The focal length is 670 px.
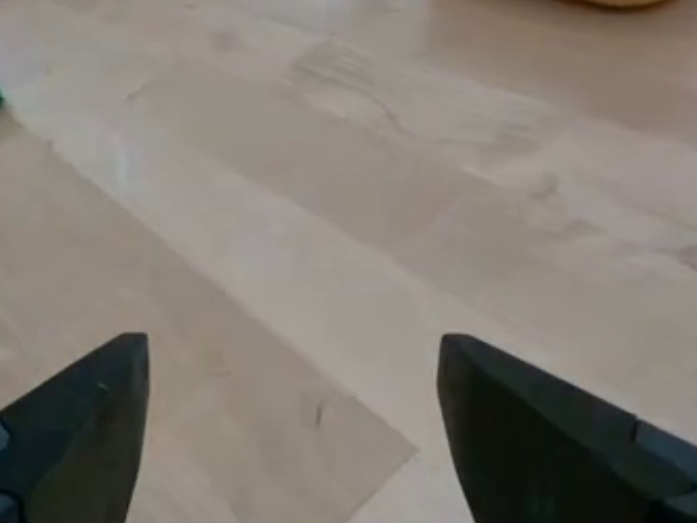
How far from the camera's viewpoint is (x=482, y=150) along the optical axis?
0.865ft

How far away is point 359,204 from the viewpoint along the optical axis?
0.257 m

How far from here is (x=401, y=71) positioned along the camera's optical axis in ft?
1.020

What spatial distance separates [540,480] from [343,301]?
14.6 centimetres

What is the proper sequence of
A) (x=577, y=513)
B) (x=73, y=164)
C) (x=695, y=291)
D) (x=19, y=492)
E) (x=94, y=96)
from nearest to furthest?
1. (x=19, y=492)
2. (x=577, y=513)
3. (x=695, y=291)
4. (x=73, y=164)
5. (x=94, y=96)

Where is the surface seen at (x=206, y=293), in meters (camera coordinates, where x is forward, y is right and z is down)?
(0.241, -0.052, 0.012)

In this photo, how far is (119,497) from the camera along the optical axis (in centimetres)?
8.7

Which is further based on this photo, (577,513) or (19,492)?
(577,513)

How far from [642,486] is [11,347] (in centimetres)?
23.2

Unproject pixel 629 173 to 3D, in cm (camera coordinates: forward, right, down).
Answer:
(24.2, 9.1, -2.9)

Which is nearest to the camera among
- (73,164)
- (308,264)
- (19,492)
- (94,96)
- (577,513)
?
(19,492)

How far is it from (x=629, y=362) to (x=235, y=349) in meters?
0.114

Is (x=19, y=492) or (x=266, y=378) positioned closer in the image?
(x=19, y=492)

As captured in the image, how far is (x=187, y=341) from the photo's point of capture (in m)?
0.227

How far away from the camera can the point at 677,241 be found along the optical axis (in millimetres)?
219

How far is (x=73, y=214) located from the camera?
11.42 inches

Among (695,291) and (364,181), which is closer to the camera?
(695,291)

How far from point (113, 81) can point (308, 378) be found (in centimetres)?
24.3

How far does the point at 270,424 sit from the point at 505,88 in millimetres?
169

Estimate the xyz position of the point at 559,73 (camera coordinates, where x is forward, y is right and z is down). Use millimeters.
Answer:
(287, 82, -75)

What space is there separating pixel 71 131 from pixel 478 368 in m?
0.305

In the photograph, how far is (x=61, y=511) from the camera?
6.5 centimetres

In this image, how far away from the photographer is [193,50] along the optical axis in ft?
1.215
